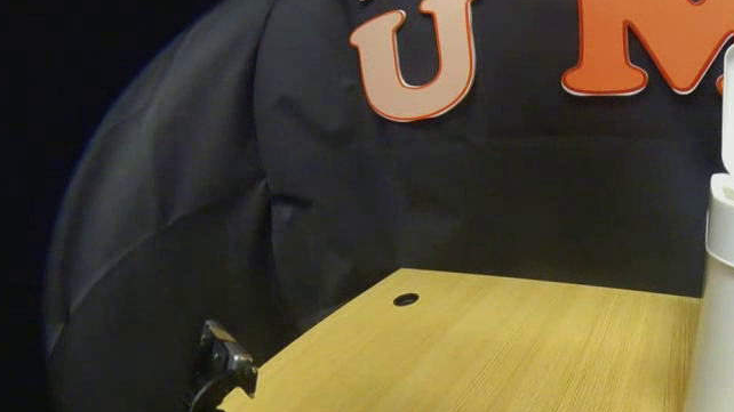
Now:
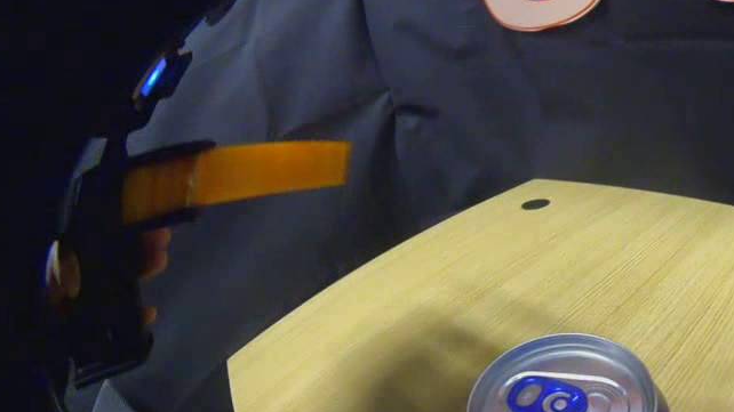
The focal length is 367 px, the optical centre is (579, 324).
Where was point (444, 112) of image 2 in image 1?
[316, 202]
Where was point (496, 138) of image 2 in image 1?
[365, 228]
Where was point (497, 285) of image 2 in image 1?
[395, 387]
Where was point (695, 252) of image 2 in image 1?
[551, 338]
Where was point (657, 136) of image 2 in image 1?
[510, 228]
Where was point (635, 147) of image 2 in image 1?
[490, 238]
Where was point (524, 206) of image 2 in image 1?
[396, 301]
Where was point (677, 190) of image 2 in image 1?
[530, 273]
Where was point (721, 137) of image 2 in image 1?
[566, 227]
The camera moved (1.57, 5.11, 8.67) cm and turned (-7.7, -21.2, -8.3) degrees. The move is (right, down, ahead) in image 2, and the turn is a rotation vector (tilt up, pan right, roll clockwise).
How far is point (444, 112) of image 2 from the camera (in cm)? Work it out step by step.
In image 1: (316, 202)
Lens distortion: too large to triangulate
Depth by eye ~ 56.4 cm
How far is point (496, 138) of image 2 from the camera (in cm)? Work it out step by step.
In image 1: (365, 228)
Lens distortion: too large to triangulate
Depth by eye ~ 60.3 cm
